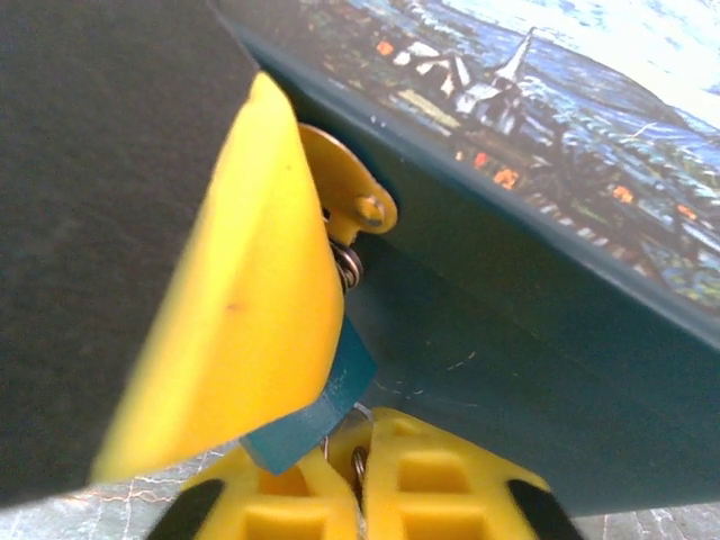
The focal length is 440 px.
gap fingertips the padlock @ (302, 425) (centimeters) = 3.1
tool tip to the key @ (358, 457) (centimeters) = 2.3
